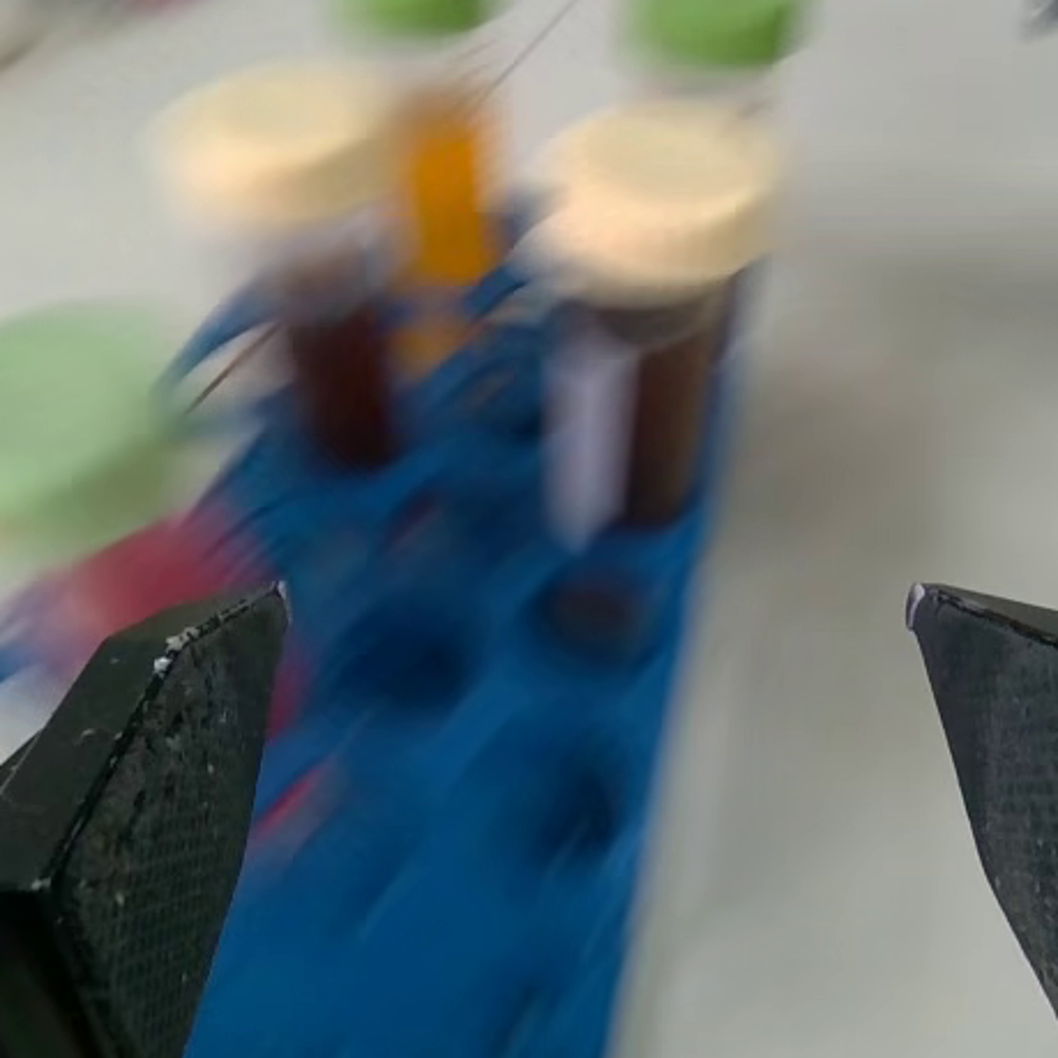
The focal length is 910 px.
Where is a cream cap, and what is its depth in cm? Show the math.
Position in the image: (660, 185)
Edge pixels: (549, 200), (773, 200)
Size in pixels = 773 − 549 = 224 px
Real size ≈ 3.7 cm
Distance = focal length × real size / size in pixels = 910 × 3.7 / 224 = 15.0 cm
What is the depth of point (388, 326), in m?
0.19
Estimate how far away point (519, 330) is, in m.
0.24
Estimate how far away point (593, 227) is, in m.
0.15
